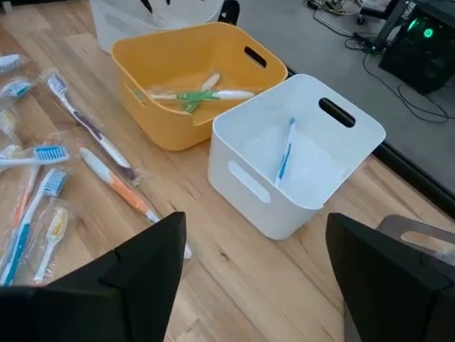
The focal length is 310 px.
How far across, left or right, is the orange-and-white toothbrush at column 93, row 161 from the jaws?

0.158 m to the left

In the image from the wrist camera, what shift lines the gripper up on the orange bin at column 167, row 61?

0.096 m to the left; 0.050 m up

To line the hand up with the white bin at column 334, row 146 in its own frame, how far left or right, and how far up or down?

0.137 m to the right; 0.061 m down

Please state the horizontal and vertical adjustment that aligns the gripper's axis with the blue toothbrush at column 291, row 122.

0.080 m to the right; 0.032 m down

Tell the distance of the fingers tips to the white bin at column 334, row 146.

0.351 m

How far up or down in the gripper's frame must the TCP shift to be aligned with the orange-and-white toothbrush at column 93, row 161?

0.052 m down

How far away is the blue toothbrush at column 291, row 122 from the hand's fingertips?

0.352 m

